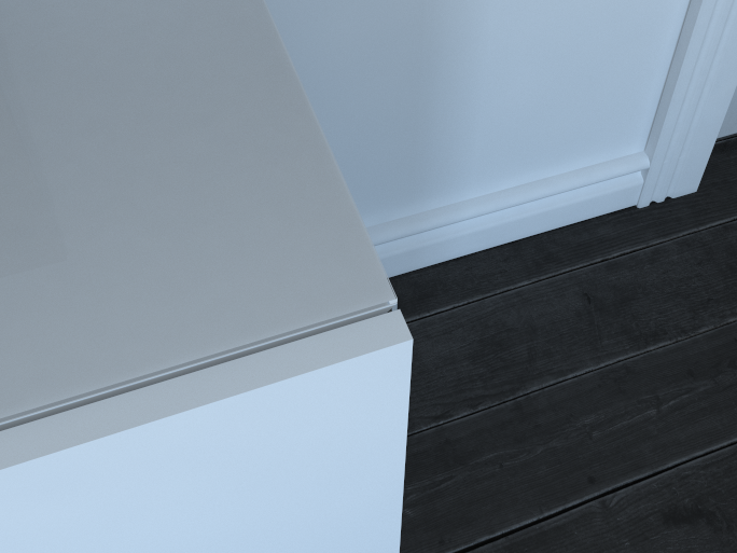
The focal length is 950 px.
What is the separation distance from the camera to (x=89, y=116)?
977 cm

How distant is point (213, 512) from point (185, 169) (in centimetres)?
974

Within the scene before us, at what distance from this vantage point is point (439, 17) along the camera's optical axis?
1.16 metres

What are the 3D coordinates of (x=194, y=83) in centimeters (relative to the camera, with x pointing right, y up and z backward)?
(-188, 207, -1015)

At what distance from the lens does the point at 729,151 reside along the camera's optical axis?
170 centimetres

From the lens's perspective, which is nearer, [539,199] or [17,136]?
[539,199]

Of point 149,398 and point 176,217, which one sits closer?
point 149,398

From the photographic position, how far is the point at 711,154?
1699mm

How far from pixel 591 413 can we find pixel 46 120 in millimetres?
9094

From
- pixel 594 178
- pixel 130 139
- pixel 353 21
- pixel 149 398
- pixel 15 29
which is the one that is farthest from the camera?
pixel 130 139

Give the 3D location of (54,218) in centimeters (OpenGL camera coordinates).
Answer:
(-312, 59, -966)

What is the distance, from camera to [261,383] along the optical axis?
60 cm

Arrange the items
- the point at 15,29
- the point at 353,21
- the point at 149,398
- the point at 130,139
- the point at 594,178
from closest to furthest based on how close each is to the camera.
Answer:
the point at 149,398 → the point at 353,21 → the point at 594,178 → the point at 15,29 → the point at 130,139

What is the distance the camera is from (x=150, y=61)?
9.97m

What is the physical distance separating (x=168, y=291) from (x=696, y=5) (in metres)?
9.15

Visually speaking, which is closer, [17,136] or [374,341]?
[374,341]

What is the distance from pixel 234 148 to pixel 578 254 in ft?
29.7

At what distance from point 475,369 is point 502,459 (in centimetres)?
14

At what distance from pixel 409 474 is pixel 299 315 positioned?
908 centimetres

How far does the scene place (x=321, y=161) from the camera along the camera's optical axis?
10.6m

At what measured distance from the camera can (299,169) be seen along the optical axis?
34.5 ft

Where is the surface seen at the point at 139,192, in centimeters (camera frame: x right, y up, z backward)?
(-238, 88, -1001)

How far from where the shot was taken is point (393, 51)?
118 cm
